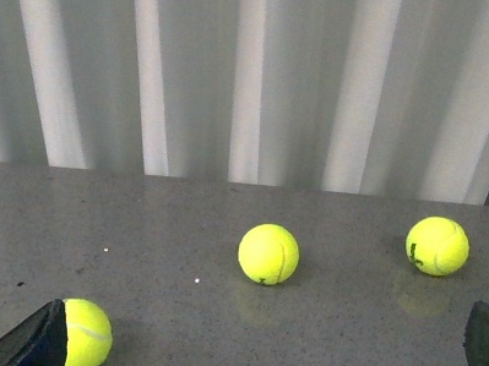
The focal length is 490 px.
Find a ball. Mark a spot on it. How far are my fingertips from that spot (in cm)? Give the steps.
Where the fingertips would meet: pixel (260, 321), depth ≈ 10.2 cm
Ball: pixel (269, 253), depth ≈ 52.6 cm
Ahead = object depth − fingertip depth = 52.6 − 10.2 = 42.4 cm
Right of the fingertips ≈ 4.6 cm
Down from the fingertips ≈ 1.6 cm
Distance = √(ahead² + right² + down²) = √(42.4² + 4.6² + 1.6²) = 42.7 cm
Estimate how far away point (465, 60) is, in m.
0.646
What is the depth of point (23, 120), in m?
0.793
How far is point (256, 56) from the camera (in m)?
0.664
